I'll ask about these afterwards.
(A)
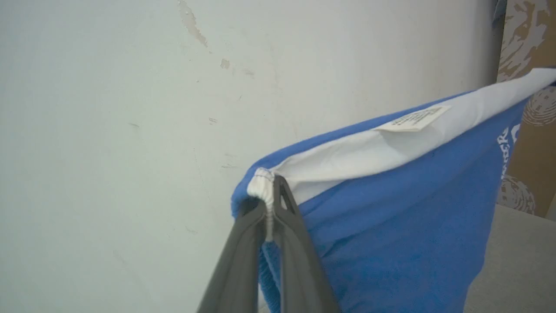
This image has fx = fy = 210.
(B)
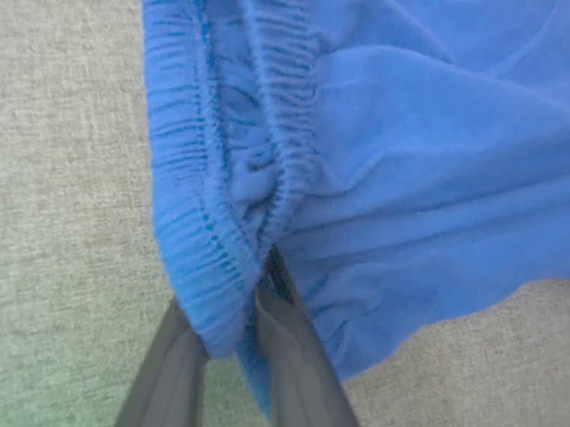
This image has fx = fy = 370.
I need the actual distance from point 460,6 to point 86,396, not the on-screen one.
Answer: 196 mm
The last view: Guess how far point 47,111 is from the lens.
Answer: 102 mm
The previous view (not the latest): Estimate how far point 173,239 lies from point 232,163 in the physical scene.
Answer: 194 mm
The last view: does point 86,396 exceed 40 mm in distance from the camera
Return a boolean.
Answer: True
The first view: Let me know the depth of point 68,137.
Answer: 314 mm
